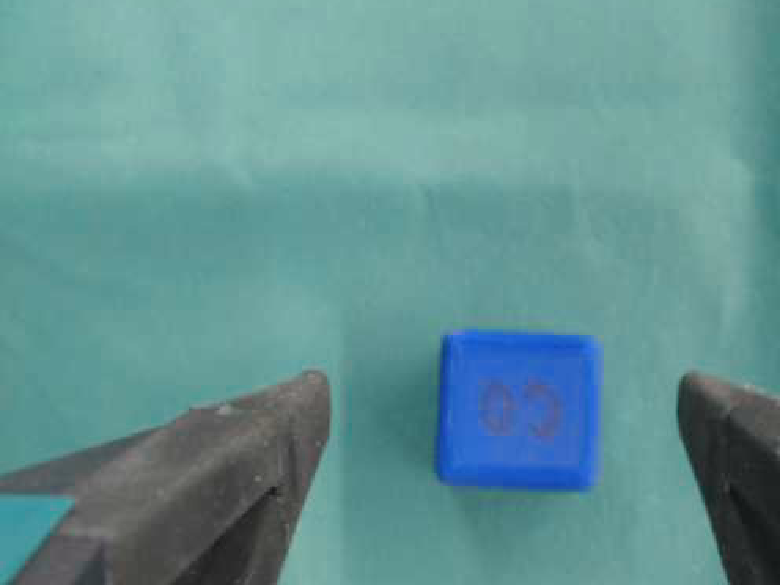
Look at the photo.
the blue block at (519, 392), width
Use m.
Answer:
0.038 metres
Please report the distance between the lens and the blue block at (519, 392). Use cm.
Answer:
24.1 centimetres
